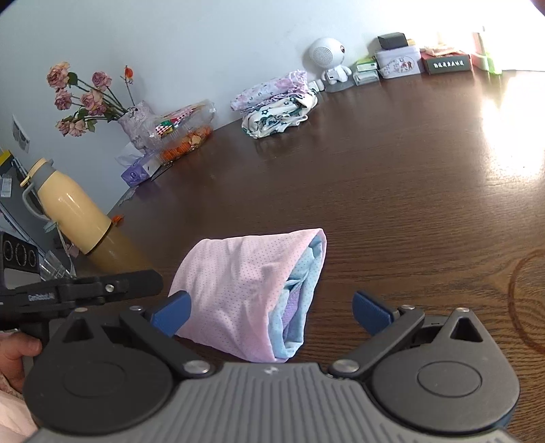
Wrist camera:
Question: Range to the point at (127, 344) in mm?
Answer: 70 mm from the camera.

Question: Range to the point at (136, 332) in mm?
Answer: 67 mm from the camera.

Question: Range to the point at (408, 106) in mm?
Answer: 325 mm from the camera.

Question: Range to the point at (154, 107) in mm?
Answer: 797 mm from the camera.

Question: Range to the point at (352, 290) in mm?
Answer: 178 mm from the camera.

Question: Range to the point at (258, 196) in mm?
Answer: 339 mm from the camera.

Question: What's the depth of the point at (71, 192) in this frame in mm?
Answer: The camera is 556 mm from the point at (71, 192).

